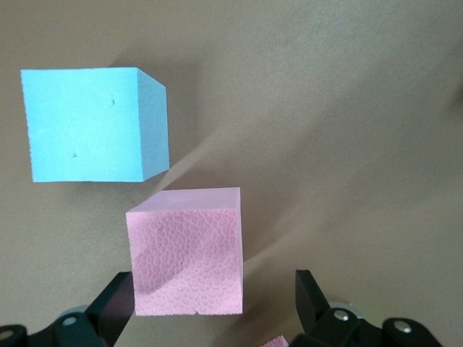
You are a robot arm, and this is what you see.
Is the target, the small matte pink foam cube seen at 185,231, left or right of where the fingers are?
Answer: Left.
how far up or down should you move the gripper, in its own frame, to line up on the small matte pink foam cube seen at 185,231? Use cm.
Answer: Up 3.1 centimeters.
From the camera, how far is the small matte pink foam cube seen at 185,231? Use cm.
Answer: Approx. 14.9 centimeters.
